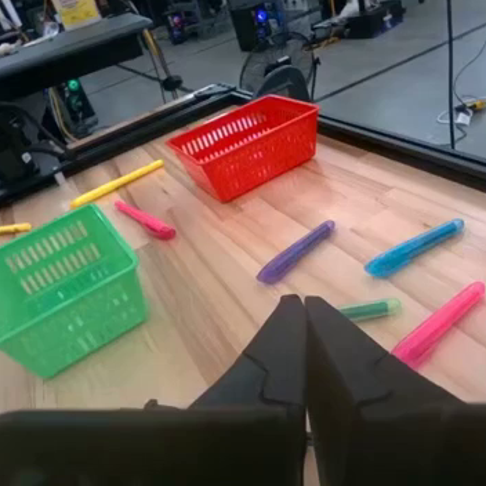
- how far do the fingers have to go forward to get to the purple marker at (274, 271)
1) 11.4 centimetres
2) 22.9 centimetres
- 2
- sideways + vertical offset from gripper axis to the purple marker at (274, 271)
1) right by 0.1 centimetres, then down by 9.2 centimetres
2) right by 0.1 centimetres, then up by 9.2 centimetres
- 1
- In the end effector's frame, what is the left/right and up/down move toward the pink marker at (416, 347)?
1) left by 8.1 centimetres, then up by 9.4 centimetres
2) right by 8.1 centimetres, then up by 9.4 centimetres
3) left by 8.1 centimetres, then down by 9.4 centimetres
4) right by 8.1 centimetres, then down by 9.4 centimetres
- 4
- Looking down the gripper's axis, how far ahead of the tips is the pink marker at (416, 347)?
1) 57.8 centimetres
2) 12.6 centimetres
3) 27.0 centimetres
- 2
